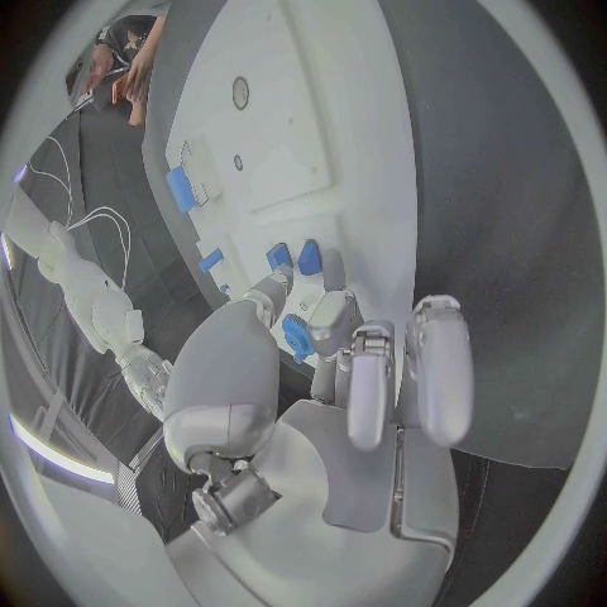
(1) At what distance from the camera does the point at (328, 122) appear?
Solution: Roughly 8.4 centimetres from the viewpoint.
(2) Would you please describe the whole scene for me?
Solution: A grey and white robotic hand is seen close up through a wide, fisheye-like view, with its fingers near several blue parts on a white surface. Another robot arm is on the left against dark fabric, with thin white cables nearby. Part of a person is visible in the upper left corner.
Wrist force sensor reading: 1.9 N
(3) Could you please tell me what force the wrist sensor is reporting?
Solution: 1.9 N
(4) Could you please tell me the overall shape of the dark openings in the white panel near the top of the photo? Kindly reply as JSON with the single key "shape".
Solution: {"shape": "round"}
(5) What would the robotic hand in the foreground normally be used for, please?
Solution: Grasping and handling objects
(6) In this picture, how far from the camera is the spot seen at (307, 257)?
Solution: Its depth is about 13.2 centimetres.
